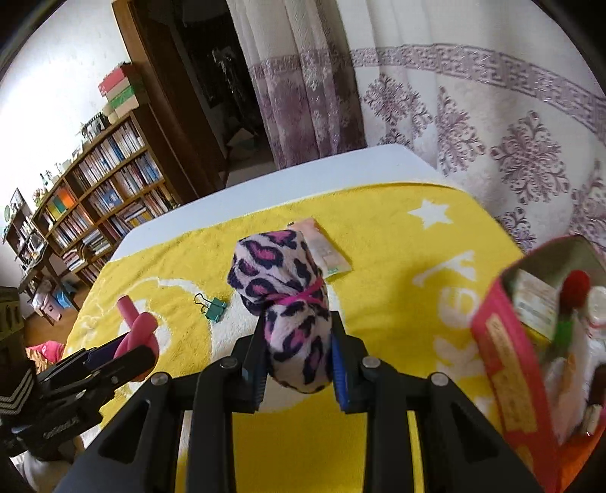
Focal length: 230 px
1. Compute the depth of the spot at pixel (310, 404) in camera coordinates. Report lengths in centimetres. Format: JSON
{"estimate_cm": 15.3}
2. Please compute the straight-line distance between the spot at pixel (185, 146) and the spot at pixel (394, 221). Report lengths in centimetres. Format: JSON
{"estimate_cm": 153.9}
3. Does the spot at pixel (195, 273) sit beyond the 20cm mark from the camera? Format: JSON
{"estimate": true}
